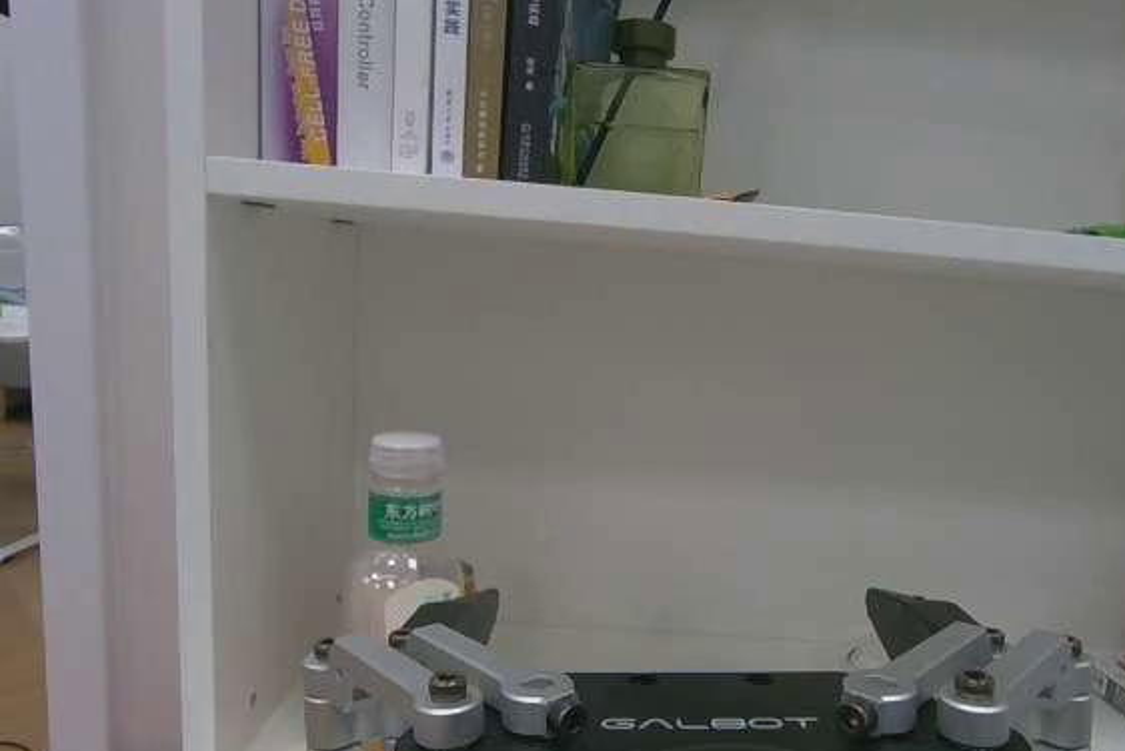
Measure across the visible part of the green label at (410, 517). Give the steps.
Physical span ≈ 3.9 cm
Opposite edges: (369, 517), (441, 517)
Span in the image = 441 − 369 = 72 px
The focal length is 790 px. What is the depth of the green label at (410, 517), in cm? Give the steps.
Depth = focal length × physical span / span in the image = 790 × 3.9 / 72 = 42.8 cm
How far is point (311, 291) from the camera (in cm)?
53.8
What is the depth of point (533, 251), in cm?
63.1
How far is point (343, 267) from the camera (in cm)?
59.9
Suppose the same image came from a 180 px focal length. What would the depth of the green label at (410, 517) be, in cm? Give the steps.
Depth = focal length × physical span / span in the image = 180 × 3.9 / 72 = 9.8 cm
